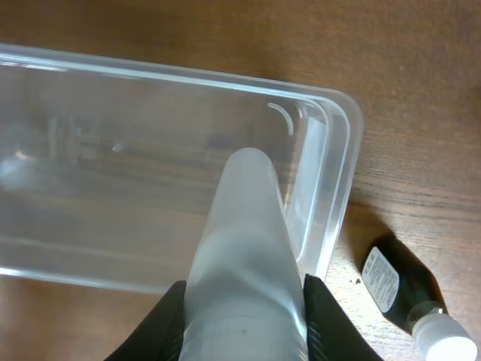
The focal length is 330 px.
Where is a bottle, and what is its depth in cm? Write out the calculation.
Pixel: (399, 281)
Edges: (390, 321), (439, 291)
Size in pixels = √((439 − 390)² + (321 − 291)²) = 57 px
Real size ≈ 4.0 cm
Distance from the camera = focal length × real size / size in pixels = 330 × 4.0 / 57 = 23.2 cm
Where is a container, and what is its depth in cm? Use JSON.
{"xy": [74, 144], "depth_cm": 27.8}
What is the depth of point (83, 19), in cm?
24.8
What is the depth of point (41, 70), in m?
0.260
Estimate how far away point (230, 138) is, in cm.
27.2
